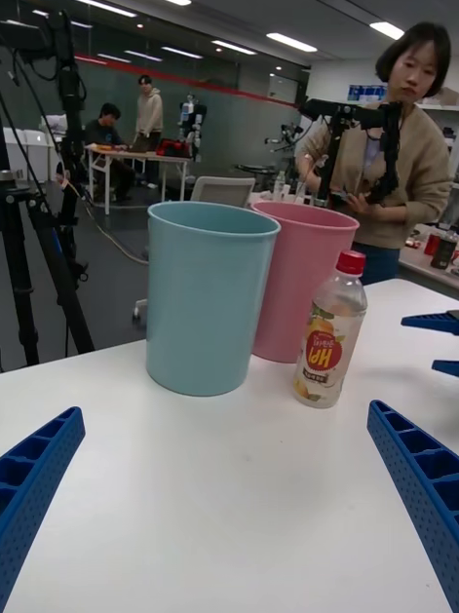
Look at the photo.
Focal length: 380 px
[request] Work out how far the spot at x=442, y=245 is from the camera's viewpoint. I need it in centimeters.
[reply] 155.2
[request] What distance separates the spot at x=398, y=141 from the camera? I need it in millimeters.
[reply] 1176
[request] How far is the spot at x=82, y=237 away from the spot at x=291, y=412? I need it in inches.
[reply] 135.5
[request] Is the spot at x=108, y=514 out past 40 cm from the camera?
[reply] no
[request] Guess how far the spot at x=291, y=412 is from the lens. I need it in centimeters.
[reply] 46.4
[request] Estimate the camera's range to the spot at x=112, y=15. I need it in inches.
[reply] 182.2
